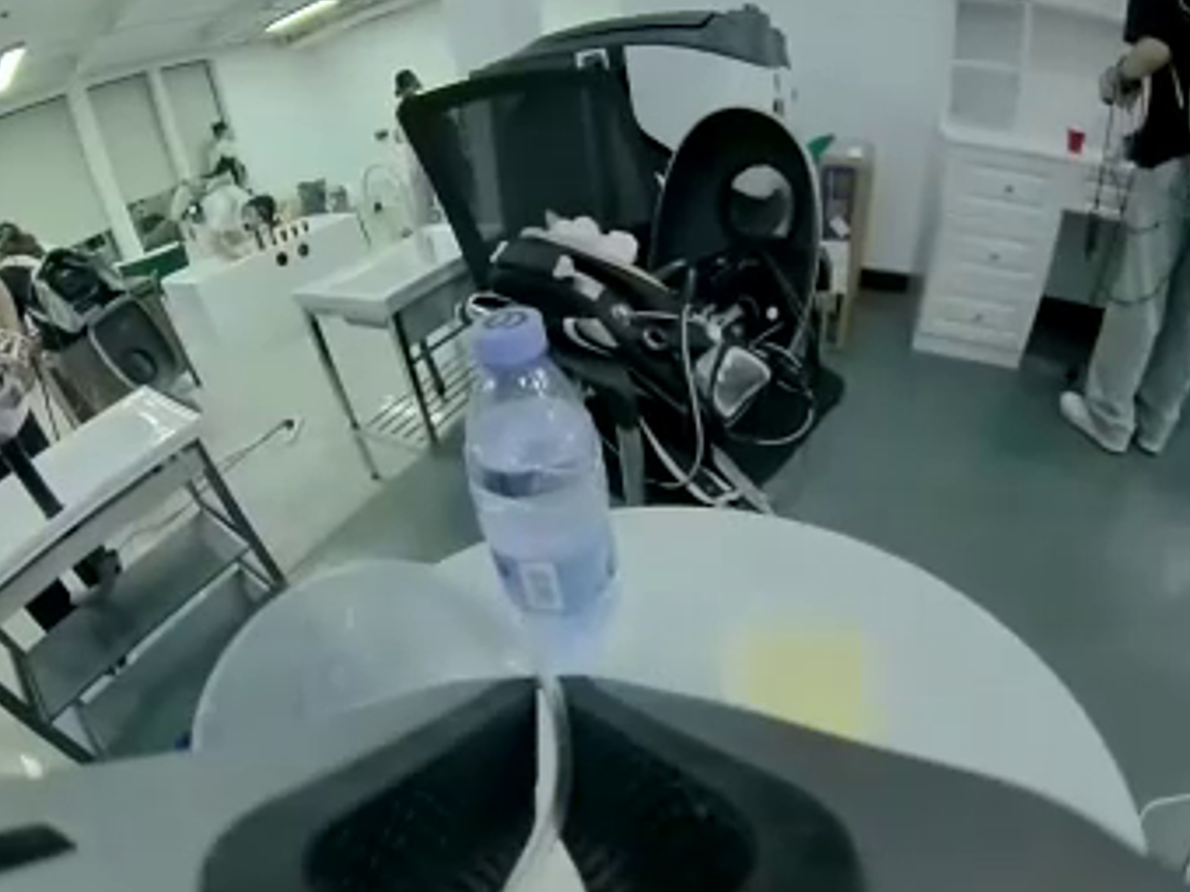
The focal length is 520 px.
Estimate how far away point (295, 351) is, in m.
3.02
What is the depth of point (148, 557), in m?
1.12
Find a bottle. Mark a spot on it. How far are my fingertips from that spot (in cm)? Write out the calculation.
Where the fingertips would meet: pixel (515, 663), depth ~ 10.7 cm
Bottle: pixel (537, 463), depth ~ 22.8 cm
Forward = object depth - fingertip depth = 22.8 - 10.7 = 12.1 cm
Right of the fingertips ~ 0.2 cm
Down from the fingertips ~ -3.3 cm
Distance = sqrt(forward**2 + right**2 + down**2) = sqrt(12.1**2 + 0.2**2 + (-3.3)**2) = 12.5 cm
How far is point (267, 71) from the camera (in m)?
4.82
